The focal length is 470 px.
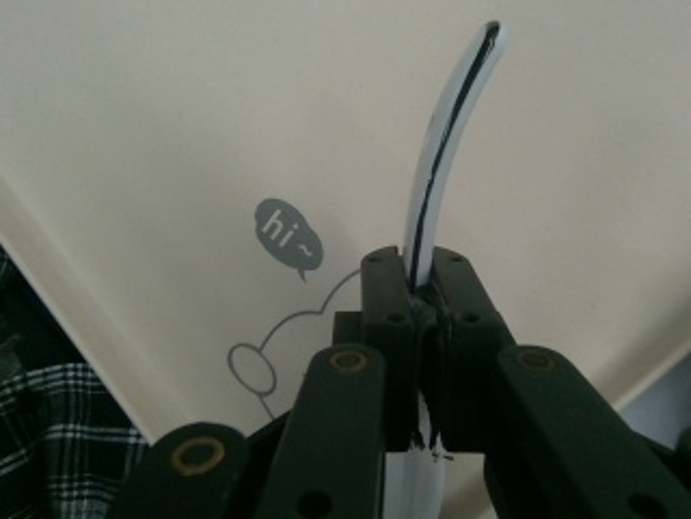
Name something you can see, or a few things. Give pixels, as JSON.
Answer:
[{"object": "thin white bowl", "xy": [452, 130]}]

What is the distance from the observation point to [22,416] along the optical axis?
0.818 ft

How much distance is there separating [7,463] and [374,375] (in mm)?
265

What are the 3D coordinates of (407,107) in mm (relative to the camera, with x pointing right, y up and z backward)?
(22, 54, -165)

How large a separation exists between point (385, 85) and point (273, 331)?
98 mm

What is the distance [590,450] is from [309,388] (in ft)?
0.12

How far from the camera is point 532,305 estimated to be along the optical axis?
152mm

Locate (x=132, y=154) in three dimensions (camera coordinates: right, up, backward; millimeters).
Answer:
(-85, 42, -191)

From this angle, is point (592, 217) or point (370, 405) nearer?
point (370, 405)

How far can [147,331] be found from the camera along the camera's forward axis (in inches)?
7.32

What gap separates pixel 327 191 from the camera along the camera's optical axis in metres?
0.17

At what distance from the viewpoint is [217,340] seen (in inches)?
7.04

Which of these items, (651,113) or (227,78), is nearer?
(651,113)

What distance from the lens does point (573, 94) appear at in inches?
5.99

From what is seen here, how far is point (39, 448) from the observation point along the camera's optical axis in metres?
0.25

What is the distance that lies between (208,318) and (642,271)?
0.498 ft

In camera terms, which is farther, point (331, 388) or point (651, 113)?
point (651, 113)

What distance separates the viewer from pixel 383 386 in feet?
0.22
